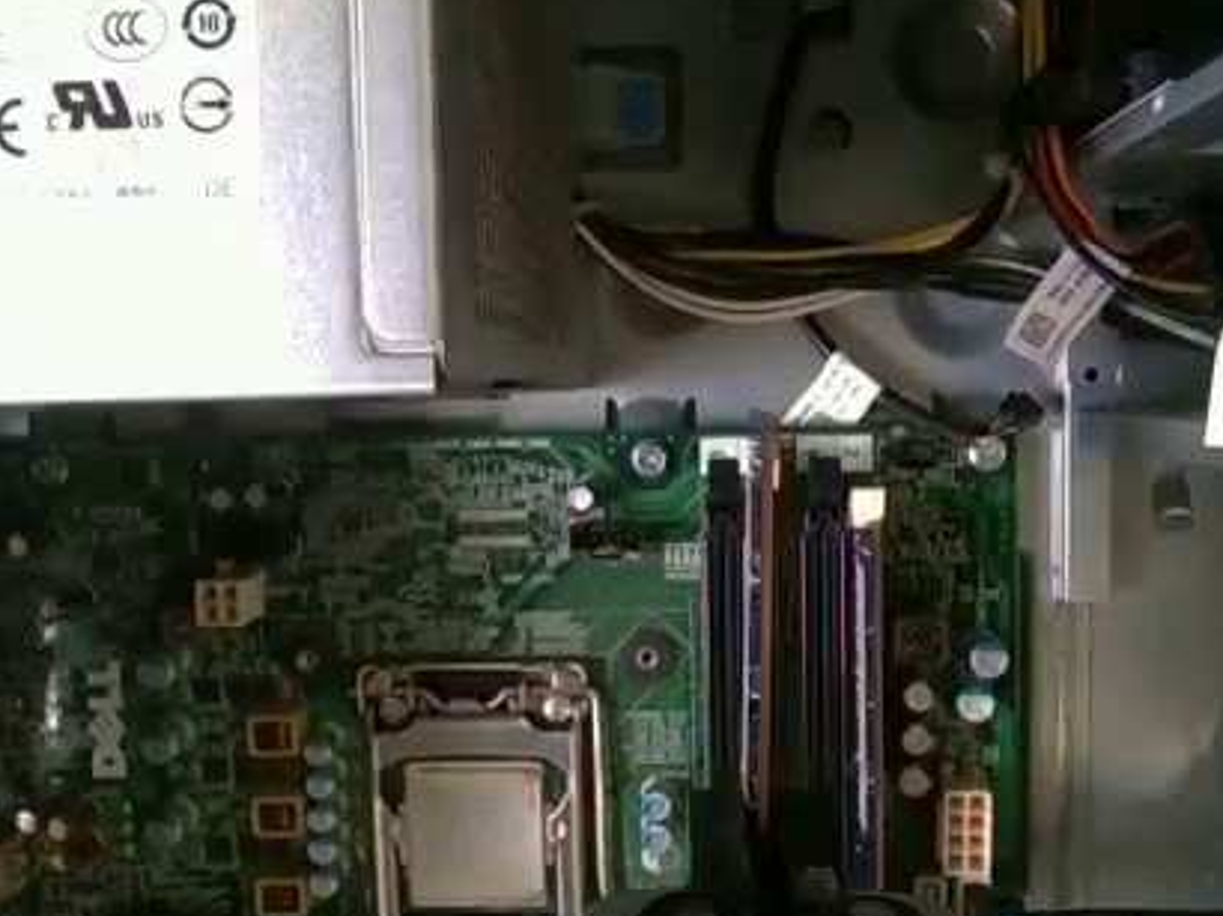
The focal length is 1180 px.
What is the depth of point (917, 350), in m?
0.262
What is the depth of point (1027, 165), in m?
0.213
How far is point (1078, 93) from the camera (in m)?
0.188
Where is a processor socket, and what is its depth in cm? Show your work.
Position in the image: (490, 750)
Edges: (375, 805), (601, 797)
Apparent size = √((601 - 375)² + (805 - 797)²) = 226 px
Physical size ≈ 4.9 cm
Distance = focal length × physical size / apparent size = 1180 × 4.9 / 226 = 25.6 cm
